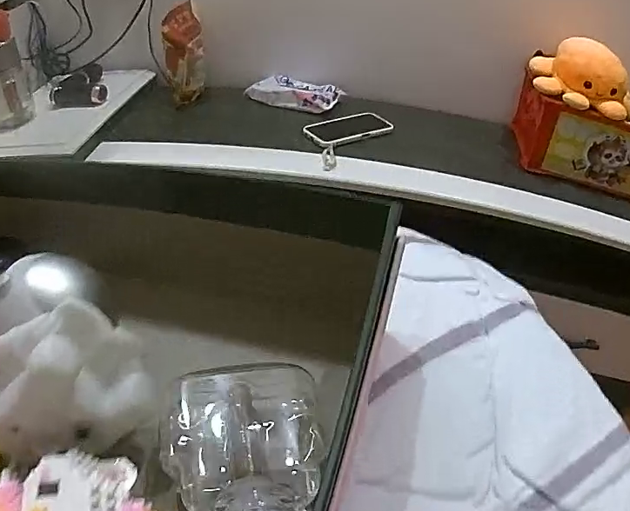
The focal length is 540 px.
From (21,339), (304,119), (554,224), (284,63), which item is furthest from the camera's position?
(284,63)

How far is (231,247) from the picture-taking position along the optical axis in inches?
7.42

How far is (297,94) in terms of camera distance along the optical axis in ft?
3.519

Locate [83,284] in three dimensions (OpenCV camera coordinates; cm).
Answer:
(-7.1, 0.6, 15.6)

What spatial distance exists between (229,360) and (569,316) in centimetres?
88.2

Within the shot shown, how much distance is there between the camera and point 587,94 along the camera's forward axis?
84.1 cm

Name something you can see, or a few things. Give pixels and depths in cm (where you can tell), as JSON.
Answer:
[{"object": "clear bottle", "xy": [244, 443]}, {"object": "white striped cover", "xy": [522, 434], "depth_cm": 16.6}]

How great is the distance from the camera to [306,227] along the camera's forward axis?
7.09 inches

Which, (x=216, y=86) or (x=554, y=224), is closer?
(x=554, y=224)

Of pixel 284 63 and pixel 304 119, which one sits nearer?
pixel 304 119

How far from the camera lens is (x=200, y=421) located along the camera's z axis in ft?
0.483

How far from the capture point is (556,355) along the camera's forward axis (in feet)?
0.644

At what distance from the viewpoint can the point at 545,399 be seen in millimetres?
178

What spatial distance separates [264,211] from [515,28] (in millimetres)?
1027

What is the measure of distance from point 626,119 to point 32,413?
3.374 feet

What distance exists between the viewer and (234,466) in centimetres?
13.5

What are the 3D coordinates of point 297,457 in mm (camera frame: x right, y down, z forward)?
(-5, 54, 136)

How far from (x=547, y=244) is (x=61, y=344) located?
0.870m
